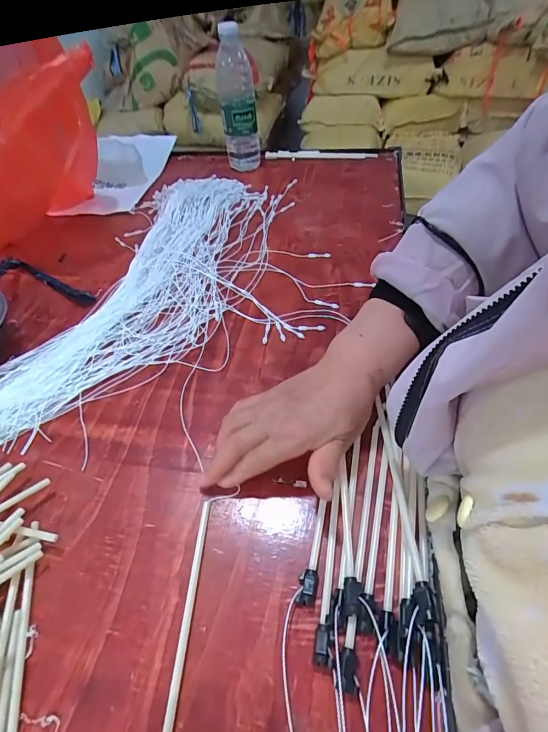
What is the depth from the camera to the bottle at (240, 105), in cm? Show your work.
Opposite edges: (228, 21), (245, 171)
Real span across the line of sight ~ 27.9 cm
Apparent span = sqrt((245 - 228)**2 + (171 - 21)**2) = 151 px
Focal length ~ 400 px
Depth = focal length * real span / apparent span = 400 * 27.9 / 151 = 73.9 cm
